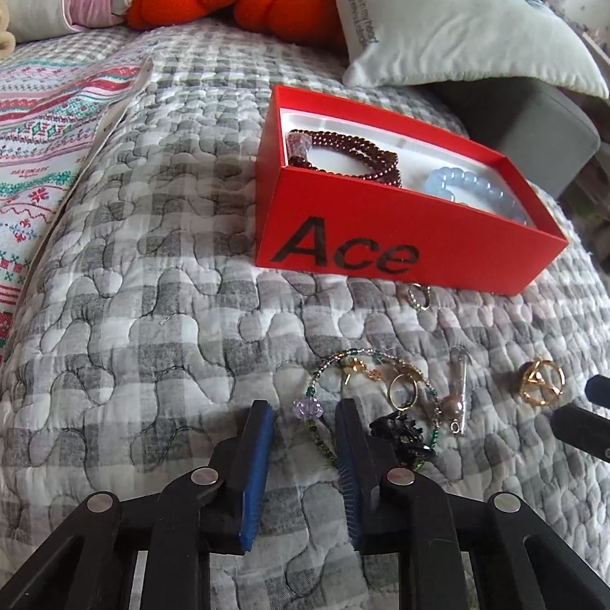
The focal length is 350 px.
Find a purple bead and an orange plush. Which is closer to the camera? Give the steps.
Purple bead: at (305, 407), depth ≈ 13.0 cm
Orange plush: at (302, 22), depth ≈ 41.4 cm
Depths: 13.0 < 41.4
Answer: purple bead
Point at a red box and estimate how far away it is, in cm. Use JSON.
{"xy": [318, 221], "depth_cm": 14.2}
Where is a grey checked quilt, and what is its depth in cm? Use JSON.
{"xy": [151, 331], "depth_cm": 13.0}
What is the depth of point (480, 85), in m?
0.376
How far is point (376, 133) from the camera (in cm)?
19.0
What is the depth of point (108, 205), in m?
0.161
